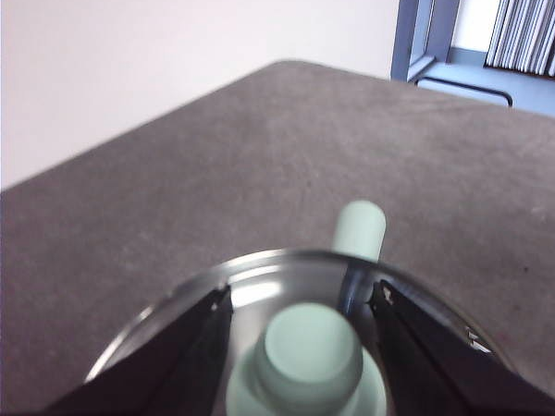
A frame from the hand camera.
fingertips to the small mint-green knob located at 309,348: 0.6 inches
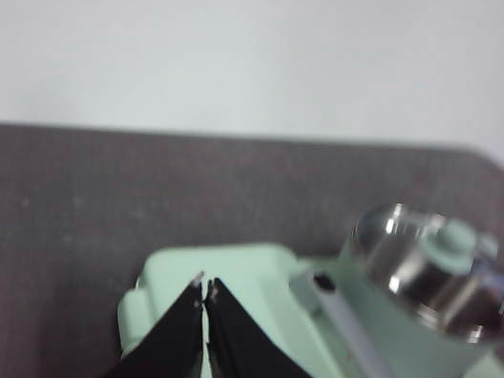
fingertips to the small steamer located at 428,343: 12.2 inches
